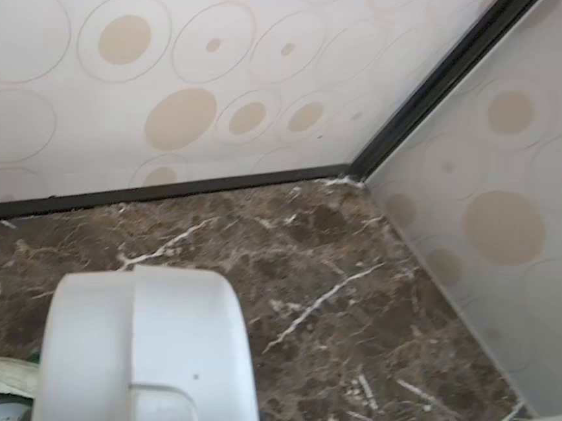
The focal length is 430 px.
The distance from the camera to the white rounded-square plastic alarm clock at pixel (144, 371) comes out to three inches.
Seen from the camera, the spot at pixel (145, 36) lies at a depth of seventeen inches.
As far as I can tell, the spot at pixel (424, 323) is twenty-eight inches from the camera.
